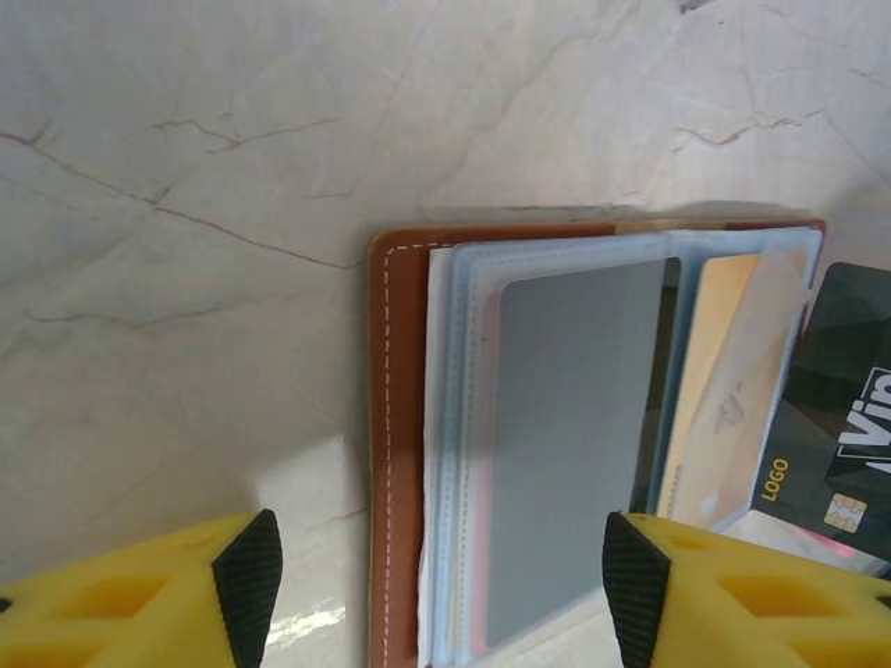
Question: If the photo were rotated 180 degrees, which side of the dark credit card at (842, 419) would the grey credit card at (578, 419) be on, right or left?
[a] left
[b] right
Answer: [b]

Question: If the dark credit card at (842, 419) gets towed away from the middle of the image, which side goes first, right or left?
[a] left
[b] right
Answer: [b]

